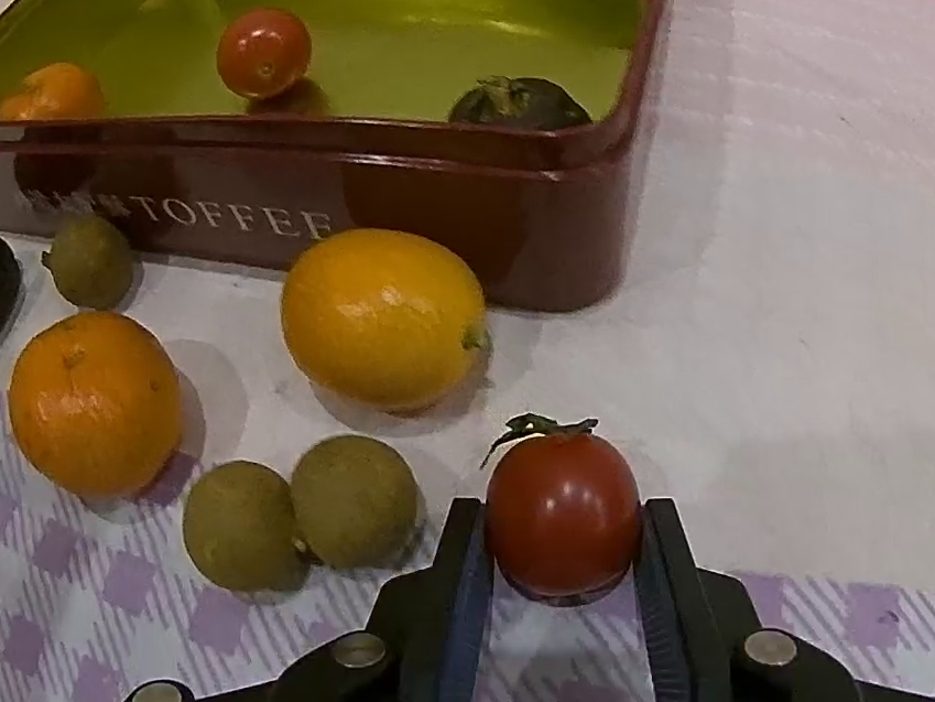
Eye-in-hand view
compared to the small red tomato located at (562,497), is the dark fruit located at (531,105) closer to or farther from the camera?

Farther

Is the width of the small red tomato located at (562,497) over 0.4 inches?

Yes

With respect to the picture, does the dark fruit located at (531,105) head down or up to reach the small red tomato located at (562,497)?

Down

